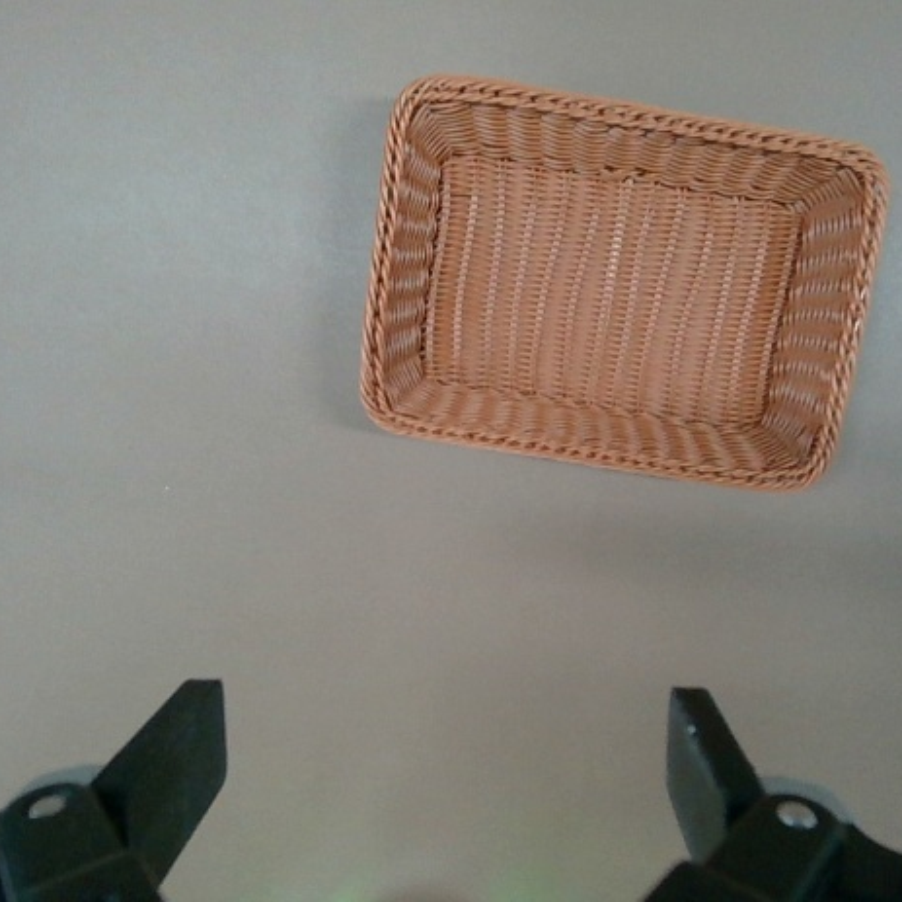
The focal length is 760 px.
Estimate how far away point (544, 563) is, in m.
0.622
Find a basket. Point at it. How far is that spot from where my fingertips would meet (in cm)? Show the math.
Where the fingertips would meet: at (447, 728), depth ≈ 16.4 cm
Basket: at (626, 287), depth ≈ 58.1 cm
Ahead = object depth - fingertip depth = 58.1 - 16.4 = 41.7 cm
Right of the fingertips ≈ 11.1 cm
Down from the fingertips ≈ -18.2 cm
Total distance = √(ahead² + right² + down²) = √(41.7² + 11.1² + (-18.2)²) = 46.8 cm
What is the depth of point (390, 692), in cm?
64.0
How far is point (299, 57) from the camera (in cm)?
55.4
